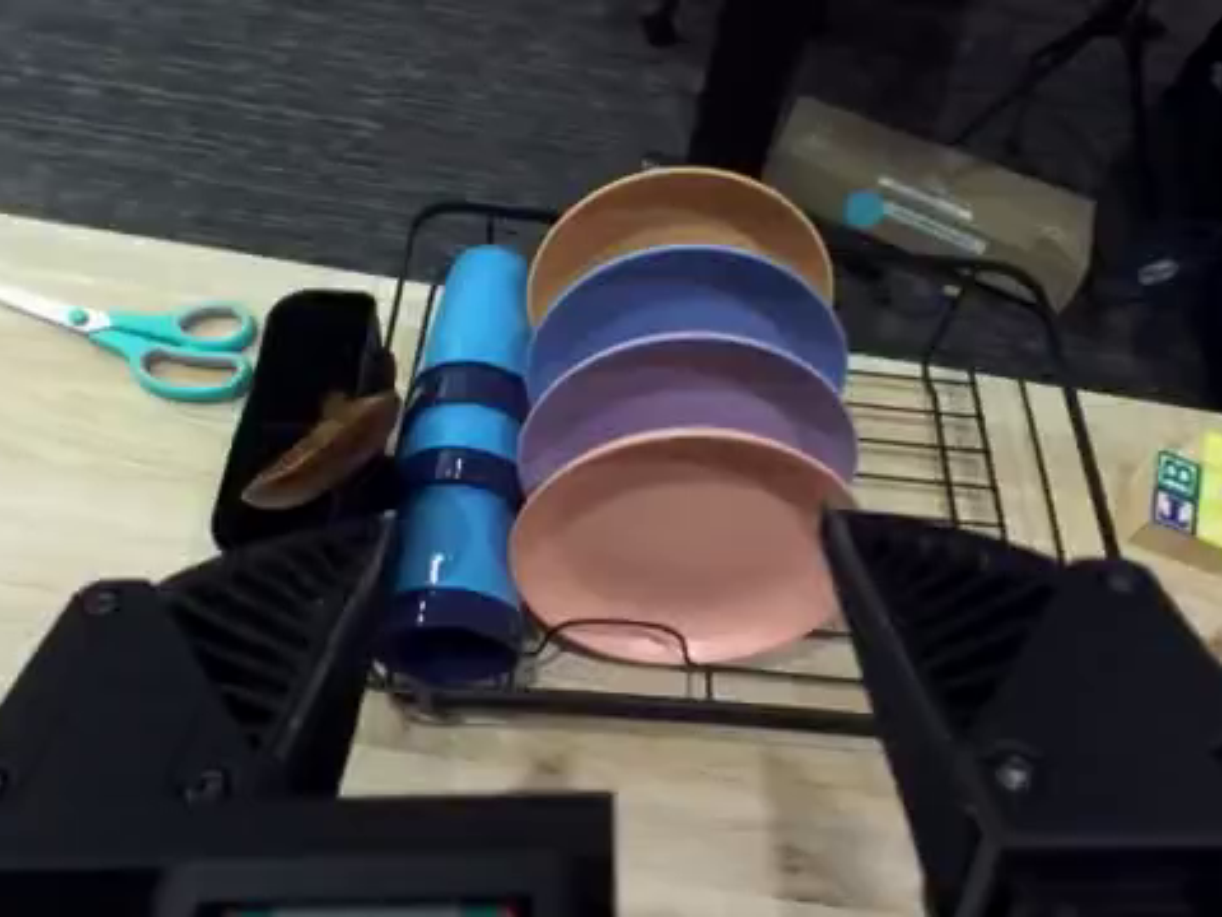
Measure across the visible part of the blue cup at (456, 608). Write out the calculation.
True size ≈ 10.7 cm
Endpoints: (443, 684), (477, 489)
Size in pixels = √((477 − 443)² + (684 − 489)²) = 198 px
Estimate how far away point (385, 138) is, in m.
2.058
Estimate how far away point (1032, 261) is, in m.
1.926
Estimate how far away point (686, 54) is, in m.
2.315
